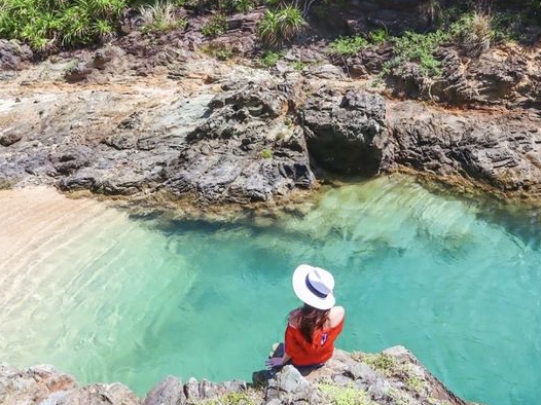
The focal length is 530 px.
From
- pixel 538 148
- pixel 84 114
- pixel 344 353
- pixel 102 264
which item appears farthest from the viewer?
pixel 84 114

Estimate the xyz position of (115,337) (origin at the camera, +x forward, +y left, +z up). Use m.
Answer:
(6.89, 1.98, -1.73)

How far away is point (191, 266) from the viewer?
818 cm

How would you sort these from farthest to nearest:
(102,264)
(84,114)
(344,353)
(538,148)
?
(84,114) → (538,148) → (102,264) → (344,353)

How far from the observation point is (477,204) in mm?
9272

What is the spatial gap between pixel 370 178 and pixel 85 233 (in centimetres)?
525

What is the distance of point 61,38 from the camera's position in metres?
15.4

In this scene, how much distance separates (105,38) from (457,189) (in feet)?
34.8

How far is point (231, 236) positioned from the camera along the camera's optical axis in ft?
28.8

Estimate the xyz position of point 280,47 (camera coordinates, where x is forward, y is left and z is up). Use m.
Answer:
(13.48, -0.25, 3.93)

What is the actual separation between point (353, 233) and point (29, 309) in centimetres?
491

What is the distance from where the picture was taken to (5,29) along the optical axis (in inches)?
622

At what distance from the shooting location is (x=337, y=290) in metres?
7.45

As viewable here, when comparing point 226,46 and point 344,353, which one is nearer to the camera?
point 344,353

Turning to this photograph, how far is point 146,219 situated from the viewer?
30.5 ft

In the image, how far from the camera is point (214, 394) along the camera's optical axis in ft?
15.9

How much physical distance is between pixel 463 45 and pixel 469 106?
161 centimetres

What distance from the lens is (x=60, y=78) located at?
14235 millimetres

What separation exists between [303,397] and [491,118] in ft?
28.0

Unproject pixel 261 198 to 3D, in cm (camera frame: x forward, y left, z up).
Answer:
(950, 15, 6)

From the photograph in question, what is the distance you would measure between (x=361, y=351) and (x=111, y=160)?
6.55 metres

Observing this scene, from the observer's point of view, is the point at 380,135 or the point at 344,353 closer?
the point at 344,353

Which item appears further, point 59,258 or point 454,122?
point 454,122
